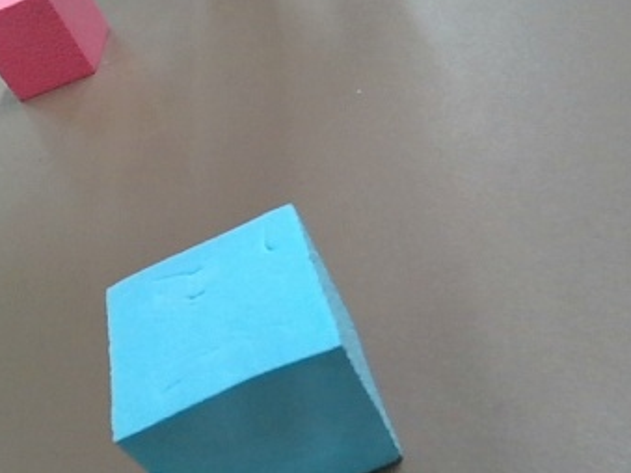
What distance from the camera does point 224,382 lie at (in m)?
0.176

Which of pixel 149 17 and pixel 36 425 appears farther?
pixel 149 17

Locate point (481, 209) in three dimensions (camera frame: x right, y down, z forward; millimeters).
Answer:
(61, -10, 272)

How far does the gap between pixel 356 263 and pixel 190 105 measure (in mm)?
169

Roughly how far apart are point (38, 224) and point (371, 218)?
0.183m

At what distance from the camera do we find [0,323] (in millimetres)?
321

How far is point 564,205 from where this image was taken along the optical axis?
260 mm

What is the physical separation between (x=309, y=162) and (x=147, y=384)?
163 millimetres

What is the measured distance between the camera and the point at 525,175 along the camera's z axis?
276mm

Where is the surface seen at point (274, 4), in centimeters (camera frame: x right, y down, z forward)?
(-2.5, -14.1, 44.5)

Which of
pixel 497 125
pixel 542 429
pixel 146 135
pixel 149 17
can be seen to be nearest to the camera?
pixel 542 429

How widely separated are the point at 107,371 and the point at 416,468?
13.2cm

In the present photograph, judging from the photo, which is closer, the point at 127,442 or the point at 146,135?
the point at 127,442

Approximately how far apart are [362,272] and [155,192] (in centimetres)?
13.0

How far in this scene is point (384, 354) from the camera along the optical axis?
0.791ft

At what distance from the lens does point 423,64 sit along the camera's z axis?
1.143 feet

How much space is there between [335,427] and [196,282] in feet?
0.186

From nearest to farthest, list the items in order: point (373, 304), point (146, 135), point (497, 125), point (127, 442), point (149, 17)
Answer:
point (127, 442) → point (373, 304) → point (497, 125) → point (146, 135) → point (149, 17)

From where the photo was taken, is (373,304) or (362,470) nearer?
(362,470)

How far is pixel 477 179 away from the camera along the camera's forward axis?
0.283 meters

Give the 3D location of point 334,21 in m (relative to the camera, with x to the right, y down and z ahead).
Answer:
(0.010, -0.119, 0.405)

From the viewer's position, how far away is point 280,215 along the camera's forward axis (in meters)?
0.213

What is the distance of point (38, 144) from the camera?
0.425 metres
